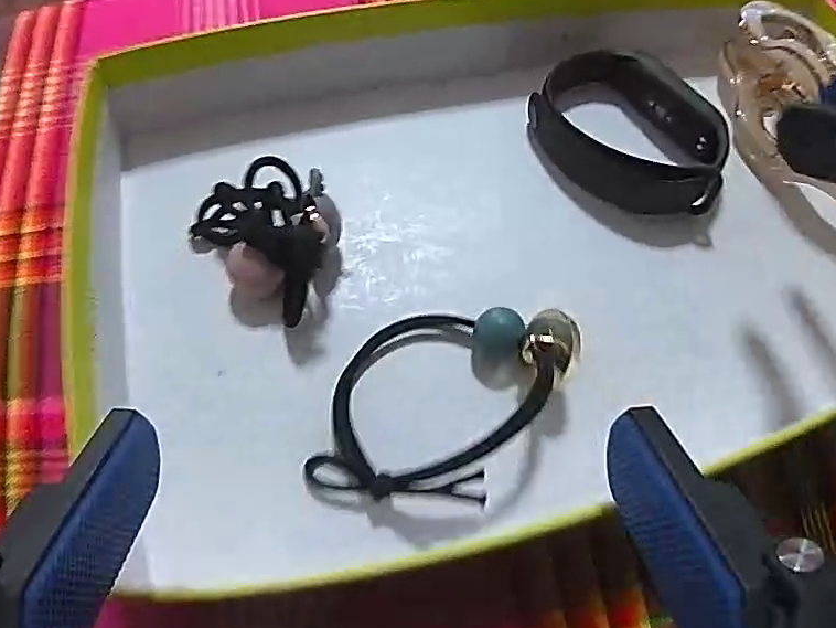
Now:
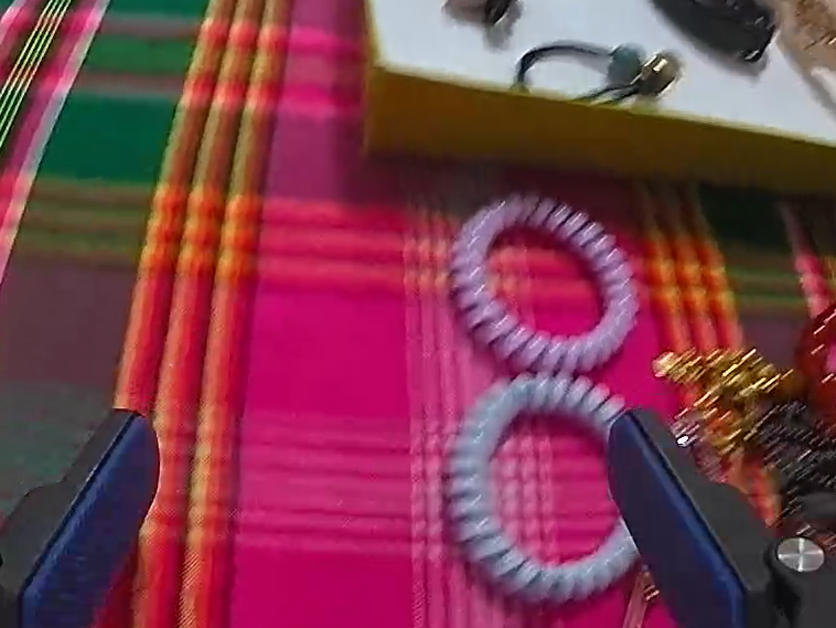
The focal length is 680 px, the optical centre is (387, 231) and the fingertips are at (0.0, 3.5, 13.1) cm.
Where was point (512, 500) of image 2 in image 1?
out of view
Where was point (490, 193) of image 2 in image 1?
out of view
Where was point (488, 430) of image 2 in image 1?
out of view
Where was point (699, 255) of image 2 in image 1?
[614, 619]
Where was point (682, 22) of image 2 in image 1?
[588, 186]
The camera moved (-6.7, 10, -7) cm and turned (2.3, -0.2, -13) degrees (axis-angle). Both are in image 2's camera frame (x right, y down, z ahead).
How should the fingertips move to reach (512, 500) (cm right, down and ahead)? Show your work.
Same point in image 1: out of view, so can't triangulate
Depth by eye ≈ 14.8 cm
Right of the camera ≈ 2.9 cm
Down from the camera ≈ 6.3 cm
From the fingertips = (right, down, depth) − fingertips = (2.9, 6.3, 14.8) − (0.0, 3.5, 13.1) = (2.9, 2.8, 1.7) cm
Between the fingers? no
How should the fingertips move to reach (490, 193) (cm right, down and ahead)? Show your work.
Same point in image 1: out of view, so can't triangulate
Depth by eye ≈ 20.0 cm
Right of the camera = (x − centre x) × depth ÷ focal length = (490 − 387) × 20.0 ÷ 680 = 3.0 cm
Down from the camera = (y − centre y) × depth ÷ focal length = (193 − 231) × 20.0 ÷ 680 = -1.1 cm
From the fingertips = (right, down, depth) − fingertips = (3.0, -1.1, 20.0) − (0.0, 3.5, 13.1) = (3.0, -4.6, 6.9) cm
Between the fingers? no
